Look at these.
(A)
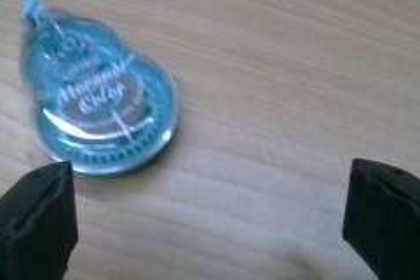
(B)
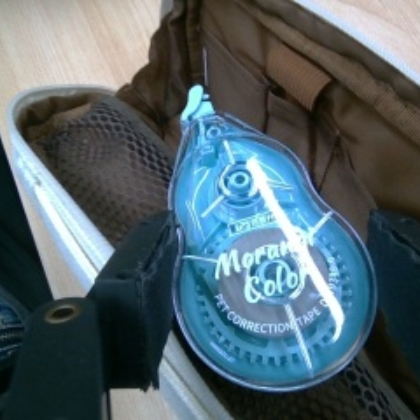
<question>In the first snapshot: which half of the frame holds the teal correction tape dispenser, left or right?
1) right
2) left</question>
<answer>2</answer>
